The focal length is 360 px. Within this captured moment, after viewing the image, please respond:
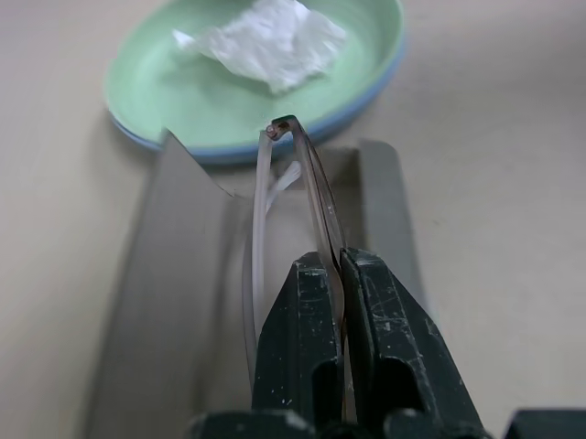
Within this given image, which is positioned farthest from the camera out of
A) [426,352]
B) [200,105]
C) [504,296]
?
[200,105]

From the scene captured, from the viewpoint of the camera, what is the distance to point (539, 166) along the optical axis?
0.161 m

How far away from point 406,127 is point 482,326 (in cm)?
10.4

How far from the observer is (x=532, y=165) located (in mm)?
162

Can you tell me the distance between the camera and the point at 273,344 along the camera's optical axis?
0.215 feet

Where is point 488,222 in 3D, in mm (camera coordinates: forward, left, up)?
(149, -81, 0)

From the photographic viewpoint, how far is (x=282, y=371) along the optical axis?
0.061 m

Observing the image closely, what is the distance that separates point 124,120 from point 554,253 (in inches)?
8.73

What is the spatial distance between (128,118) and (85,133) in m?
0.051

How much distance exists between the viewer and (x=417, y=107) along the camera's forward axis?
0.630ft

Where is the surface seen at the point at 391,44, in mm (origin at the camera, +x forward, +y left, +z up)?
(205, -56, 102)

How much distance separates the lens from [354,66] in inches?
8.36

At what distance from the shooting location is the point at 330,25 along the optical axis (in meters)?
0.222

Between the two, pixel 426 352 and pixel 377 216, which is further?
pixel 377 216

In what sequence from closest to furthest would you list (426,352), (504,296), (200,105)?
(426,352), (504,296), (200,105)

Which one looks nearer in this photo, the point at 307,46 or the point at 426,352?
the point at 426,352

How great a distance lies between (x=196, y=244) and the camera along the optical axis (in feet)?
0.474

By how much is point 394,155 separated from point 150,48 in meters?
0.196

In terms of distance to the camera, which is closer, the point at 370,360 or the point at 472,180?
the point at 370,360

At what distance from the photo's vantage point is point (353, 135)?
0.188 m

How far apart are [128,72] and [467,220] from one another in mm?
223

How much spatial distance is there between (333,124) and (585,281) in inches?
4.89

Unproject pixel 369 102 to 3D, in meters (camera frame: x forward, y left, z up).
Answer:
(0.198, -0.042, 0.066)
